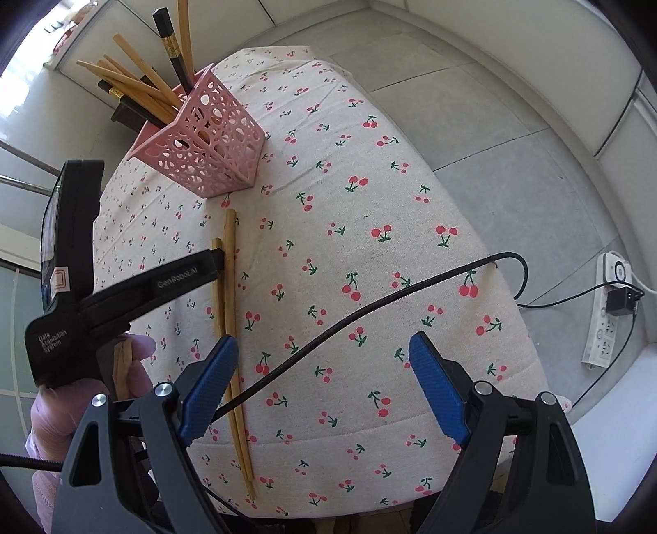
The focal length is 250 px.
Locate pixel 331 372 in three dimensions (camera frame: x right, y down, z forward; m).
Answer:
(0.005, 0.066, 0.157)

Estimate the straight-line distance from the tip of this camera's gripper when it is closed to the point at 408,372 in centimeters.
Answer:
5.8

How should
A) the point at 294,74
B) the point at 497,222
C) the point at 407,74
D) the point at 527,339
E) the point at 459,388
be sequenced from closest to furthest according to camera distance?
the point at 459,388 < the point at 527,339 < the point at 294,74 < the point at 497,222 < the point at 407,74

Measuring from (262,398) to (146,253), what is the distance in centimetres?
23.3

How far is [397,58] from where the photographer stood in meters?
0.525

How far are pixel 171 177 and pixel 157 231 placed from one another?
0.341ft

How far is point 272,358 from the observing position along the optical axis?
17.4 cm

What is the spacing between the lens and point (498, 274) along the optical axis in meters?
0.134

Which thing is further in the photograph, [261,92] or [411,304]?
[261,92]

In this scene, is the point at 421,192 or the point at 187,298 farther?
the point at 187,298

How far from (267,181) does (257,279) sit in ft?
0.287

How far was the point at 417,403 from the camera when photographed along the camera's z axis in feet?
0.438

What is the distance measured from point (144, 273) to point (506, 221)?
1.639ft

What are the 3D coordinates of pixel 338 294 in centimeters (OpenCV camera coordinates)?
(1.0, 1.5, 16.7)

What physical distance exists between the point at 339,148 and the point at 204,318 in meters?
0.186

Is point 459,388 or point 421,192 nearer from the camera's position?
point 459,388

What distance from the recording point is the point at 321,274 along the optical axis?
17.5 centimetres

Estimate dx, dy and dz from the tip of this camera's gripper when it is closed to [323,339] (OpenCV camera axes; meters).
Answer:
(-0.001, 0.008, 0.035)

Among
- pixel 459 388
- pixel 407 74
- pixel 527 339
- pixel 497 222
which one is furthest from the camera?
pixel 407 74

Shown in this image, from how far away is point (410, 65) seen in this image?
50.6 centimetres

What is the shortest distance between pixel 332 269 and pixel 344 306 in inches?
1.05

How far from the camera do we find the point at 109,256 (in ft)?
1.025

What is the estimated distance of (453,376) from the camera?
78 mm

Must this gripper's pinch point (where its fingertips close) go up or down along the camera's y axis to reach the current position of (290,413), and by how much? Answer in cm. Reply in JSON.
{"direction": "down", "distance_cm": 6.5}

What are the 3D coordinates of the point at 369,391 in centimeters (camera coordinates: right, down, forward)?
(2.9, 7.6, 14.6)

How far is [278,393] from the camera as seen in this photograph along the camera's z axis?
166mm

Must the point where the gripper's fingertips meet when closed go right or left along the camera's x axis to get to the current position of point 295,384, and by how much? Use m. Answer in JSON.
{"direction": "left", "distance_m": 0.021}
